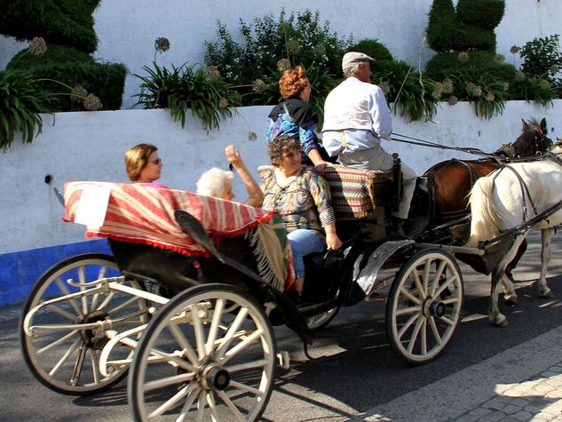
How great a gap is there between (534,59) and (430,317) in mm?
14109

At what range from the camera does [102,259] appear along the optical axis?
466 centimetres

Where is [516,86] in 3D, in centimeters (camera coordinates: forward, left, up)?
(1526, -539, 285)

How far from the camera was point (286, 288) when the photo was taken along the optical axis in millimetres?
4558

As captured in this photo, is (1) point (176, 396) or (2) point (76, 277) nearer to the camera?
(1) point (176, 396)

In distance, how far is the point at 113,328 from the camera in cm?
462

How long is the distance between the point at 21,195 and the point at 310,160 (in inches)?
144

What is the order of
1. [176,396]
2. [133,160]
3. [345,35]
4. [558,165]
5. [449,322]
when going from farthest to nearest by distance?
[345,35], [558,165], [449,322], [133,160], [176,396]

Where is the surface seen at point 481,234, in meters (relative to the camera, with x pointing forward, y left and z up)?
(5.77, -1.74, -0.20)

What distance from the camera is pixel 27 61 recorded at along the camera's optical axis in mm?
8501

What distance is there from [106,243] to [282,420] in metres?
4.78

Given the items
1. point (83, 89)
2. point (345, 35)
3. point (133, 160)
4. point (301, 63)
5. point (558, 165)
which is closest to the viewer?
point (133, 160)

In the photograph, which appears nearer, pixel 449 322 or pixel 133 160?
pixel 133 160

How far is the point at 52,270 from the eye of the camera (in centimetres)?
446

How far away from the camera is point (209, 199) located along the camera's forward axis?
376 centimetres

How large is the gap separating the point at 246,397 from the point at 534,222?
3185 mm

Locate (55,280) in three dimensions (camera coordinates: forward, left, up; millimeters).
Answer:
(4544, 1479, -456)

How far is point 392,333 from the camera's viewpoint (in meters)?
4.65

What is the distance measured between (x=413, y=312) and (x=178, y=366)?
198 cm

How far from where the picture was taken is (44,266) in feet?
25.4

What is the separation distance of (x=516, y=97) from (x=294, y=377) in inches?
480

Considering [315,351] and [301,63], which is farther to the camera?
[301,63]

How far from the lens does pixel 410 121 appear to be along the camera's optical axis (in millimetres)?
12412
